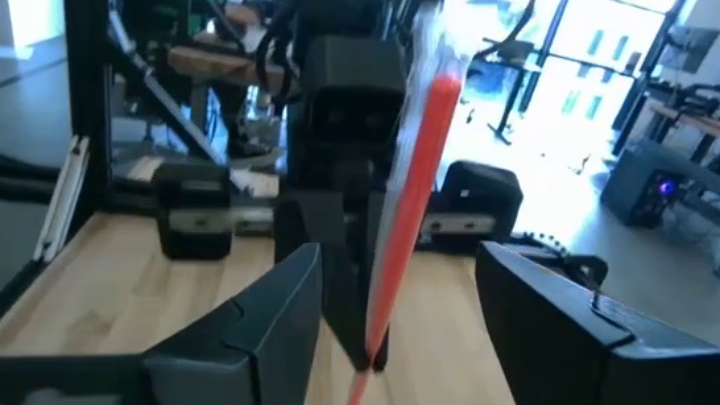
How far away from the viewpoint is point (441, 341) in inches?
20.16

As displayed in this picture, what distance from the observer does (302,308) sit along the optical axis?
0.270 ft

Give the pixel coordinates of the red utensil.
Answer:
(410, 182)

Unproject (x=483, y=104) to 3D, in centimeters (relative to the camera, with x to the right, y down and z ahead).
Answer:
(141.2, -111.9, 486.8)

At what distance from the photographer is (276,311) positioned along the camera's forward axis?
0.070m

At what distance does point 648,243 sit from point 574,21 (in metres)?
2.606

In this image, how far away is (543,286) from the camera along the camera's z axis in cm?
8.0

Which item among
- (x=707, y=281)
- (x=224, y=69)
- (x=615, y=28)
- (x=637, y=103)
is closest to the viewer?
(x=224, y=69)

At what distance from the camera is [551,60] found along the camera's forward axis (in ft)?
14.993

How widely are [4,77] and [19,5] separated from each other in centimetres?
77.9

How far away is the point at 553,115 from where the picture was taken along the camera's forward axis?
15.838 feet

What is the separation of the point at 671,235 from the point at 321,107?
390.4cm

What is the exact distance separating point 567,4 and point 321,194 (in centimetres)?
513.5

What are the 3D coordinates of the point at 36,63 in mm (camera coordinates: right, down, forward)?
(-2597, -1111, 3440)

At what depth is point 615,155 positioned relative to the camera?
4216mm

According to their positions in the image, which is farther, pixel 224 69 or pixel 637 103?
pixel 637 103

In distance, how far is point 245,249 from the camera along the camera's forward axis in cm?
58.6

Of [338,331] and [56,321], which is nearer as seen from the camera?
[338,331]
